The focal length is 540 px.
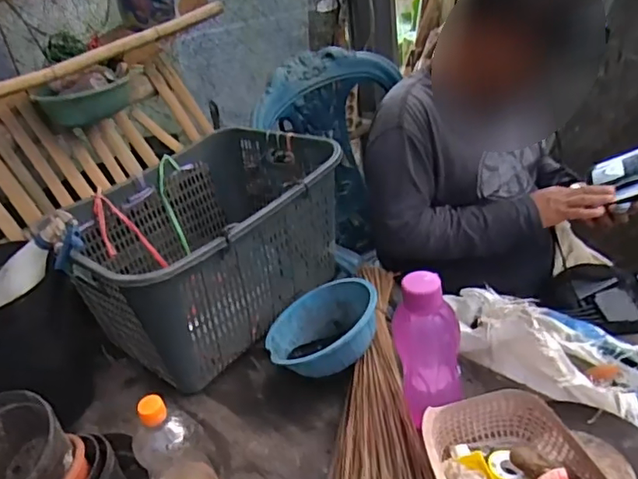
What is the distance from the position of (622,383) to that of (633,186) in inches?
16.95

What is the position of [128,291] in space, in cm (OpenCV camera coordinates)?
(-29.7, 8.2, 82.0)

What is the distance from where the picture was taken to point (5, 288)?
83.4cm

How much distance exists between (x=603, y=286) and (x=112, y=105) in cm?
111.0

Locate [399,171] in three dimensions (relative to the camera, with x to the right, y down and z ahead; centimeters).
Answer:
(15.8, -13.6, 110.8)

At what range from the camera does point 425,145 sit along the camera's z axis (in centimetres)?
111.6

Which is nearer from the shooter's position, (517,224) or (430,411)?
(430,411)

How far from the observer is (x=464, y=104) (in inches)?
45.95

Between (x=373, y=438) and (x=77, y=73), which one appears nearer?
(x=373, y=438)

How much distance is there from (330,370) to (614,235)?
137.2cm

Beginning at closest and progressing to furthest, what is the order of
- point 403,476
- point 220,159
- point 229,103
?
point 403,476 < point 220,159 < point 229,103

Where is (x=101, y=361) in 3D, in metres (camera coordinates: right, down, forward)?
(-0.459, 0.258, 1.103)

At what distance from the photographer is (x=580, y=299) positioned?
1.183 meters

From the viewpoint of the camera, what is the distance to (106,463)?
2.178ft

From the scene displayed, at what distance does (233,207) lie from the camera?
1.353m

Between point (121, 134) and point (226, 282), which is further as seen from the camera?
point (121, 134)

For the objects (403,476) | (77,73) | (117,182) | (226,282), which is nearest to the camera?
(403,476)

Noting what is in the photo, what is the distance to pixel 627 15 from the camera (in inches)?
64.83

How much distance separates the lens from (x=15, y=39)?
1091mm

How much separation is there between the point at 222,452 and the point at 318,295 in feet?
1.127

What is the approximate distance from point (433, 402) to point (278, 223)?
0.395 meters

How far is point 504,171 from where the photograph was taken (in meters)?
1.164

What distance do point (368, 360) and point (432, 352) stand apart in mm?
197
